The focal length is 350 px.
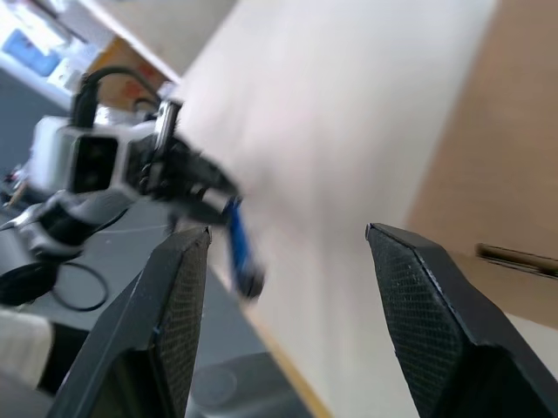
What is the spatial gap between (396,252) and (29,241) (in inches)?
15.12

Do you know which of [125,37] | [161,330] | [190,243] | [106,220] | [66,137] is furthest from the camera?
[125,37]

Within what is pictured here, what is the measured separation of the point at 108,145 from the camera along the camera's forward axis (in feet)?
0.81

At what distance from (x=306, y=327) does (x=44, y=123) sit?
0.675 feet

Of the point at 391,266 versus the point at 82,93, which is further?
the point at 82,93

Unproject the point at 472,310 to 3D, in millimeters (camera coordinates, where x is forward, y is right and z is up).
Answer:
(60, 35, -18)

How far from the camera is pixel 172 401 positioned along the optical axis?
0.203ft

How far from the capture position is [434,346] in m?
0.06

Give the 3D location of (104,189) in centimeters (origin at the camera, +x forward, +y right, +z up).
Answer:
(25.4, -12.5, 1.2)

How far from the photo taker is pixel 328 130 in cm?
27.7

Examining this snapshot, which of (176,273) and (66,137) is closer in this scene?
(176,273)

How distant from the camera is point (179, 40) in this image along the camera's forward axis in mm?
992

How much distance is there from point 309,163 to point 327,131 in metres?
0.03

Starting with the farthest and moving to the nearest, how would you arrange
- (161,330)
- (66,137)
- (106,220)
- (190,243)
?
1. (106,220)
2. (66,137)
3. (190,243)
4. (161,330)

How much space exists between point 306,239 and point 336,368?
0.09 metres

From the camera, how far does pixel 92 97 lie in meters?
0.23

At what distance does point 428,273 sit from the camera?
6.8 centimetres

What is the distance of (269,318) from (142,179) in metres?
0.14

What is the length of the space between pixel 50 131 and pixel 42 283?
8.80 inches

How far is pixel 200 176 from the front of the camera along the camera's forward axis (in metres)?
0.24

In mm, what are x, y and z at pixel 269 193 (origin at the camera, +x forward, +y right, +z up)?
(289, -3, 10)

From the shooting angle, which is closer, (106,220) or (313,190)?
(313,190)

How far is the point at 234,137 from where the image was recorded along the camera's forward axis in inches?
14.85
